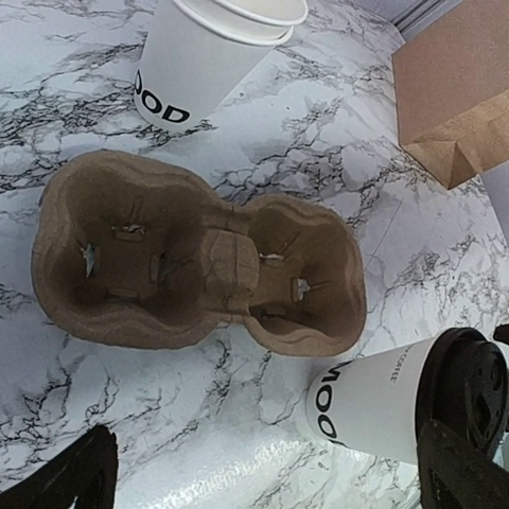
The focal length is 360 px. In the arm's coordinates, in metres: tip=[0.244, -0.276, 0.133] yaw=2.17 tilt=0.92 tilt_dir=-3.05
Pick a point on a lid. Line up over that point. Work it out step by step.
Lid: at (281, 13)
Where the gripper would land: (153, 412)
Error right in the picture ≈ 0.012 m
Error up in the picture ≈ 0.202 m
Picture right, in the arm's axes = (cos(yaw), sin(yaw)) = (cos(2.17), sin(2.17)) = (-0.564, 0.826)
Picture up, in the arm's axes = (-sin(yaw), cos(yaw)) = (-0.826, -0.564)
Move = error right · picture right + error up · picture up = 0.012 · (-0.564, 0.826) + 0.202 · (-0.826, -0.564) = (-0.174, -0.104) m
Goal = tip + move = (0.244, -0.276) + (-0.174, -0.104) = (0.070, -0.380) m
Length of the move = √((-0.174)² + (-0.104)²) = 0.203 m
Lined up before moving (within 0.02 m)? 0.203 ≥ 0.02, so no
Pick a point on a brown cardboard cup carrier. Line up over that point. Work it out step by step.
Brown cardboard cup carrier: at (144, 260)
Where the gripper would land: (153, 412)
Error right in the picture ≈ -0.012 m
Error up in the picture ≈ 0.093 m
Picture right, in the arm's axes = (cos(yaw), sin(yaw)) = (cos(2.17), sin(2.17)) = (-0.564, 0.826)
Picture up, in the arm's axes = (-sin(yaw), cos(yaw)) = (-0.826, -0.564)
Move = error right · picture right + error up · picture up = -0.012 · (-0.564, 0.826) + 0.093 · (-0.826, -0.564) = (-0.070, -0.062) m
Goal = tip + move = (0.244, -0.276) + (-0.070, -0.062) = (0.174, -0.338) m
Length of the move = √((-0.070)² + (-0.062)²) = 0.094 m
Lined up before moving (within 0.02 m)? 0.094 ≥ 0.02, so no
